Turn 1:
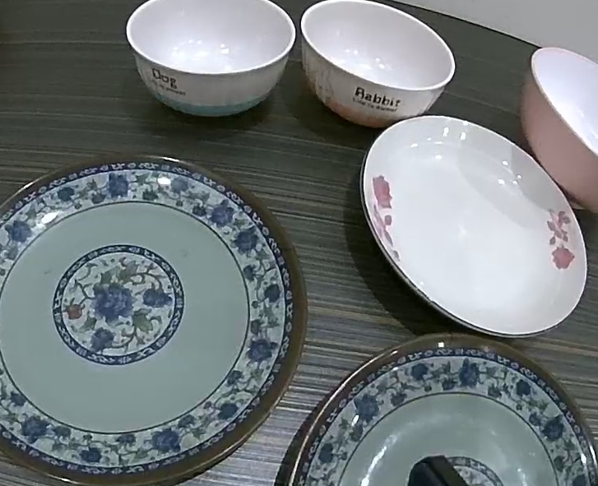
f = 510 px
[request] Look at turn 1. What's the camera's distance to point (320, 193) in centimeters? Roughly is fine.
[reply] 34 cm
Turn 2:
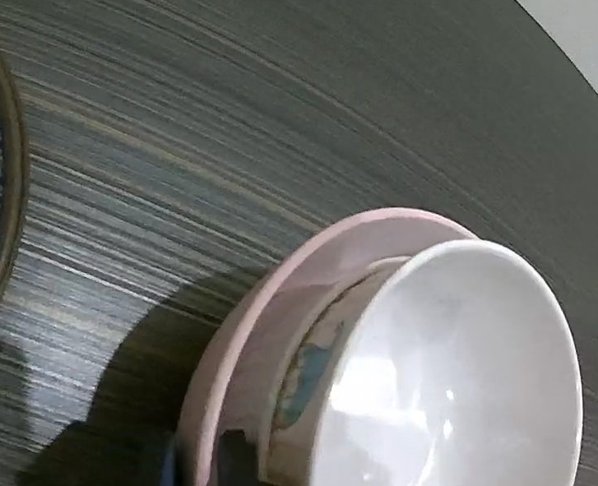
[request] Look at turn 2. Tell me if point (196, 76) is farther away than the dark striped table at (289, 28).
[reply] No
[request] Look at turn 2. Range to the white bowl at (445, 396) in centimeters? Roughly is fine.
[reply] 15 cm
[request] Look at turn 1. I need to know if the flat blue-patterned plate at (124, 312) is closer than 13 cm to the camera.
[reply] No
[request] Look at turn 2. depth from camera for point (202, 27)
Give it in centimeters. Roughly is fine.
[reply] 24 cm
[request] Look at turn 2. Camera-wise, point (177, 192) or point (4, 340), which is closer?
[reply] Point (4, 340)
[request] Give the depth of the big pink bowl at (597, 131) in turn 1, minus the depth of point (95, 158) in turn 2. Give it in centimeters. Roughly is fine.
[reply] 21 cm
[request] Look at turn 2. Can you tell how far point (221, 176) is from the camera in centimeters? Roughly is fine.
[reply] 22 cm
